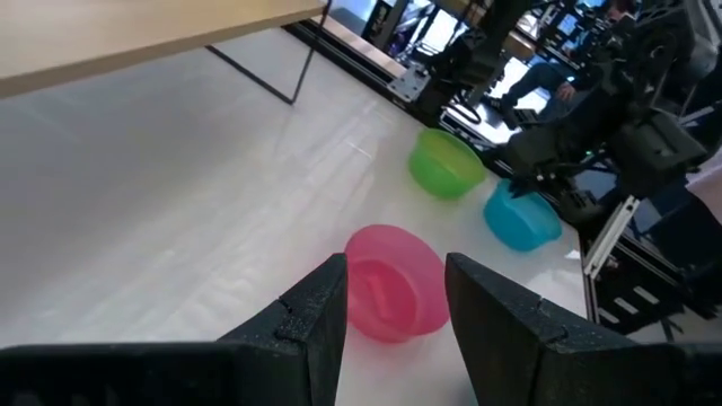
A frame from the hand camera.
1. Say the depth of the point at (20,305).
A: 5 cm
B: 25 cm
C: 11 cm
B: 25 cm
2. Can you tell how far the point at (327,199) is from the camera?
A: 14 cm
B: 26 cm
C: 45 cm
C: 45 cm
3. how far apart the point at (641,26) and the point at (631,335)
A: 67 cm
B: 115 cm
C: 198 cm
A: 67 cm
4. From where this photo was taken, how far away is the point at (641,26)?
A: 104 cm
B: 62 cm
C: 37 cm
C: 37 cm
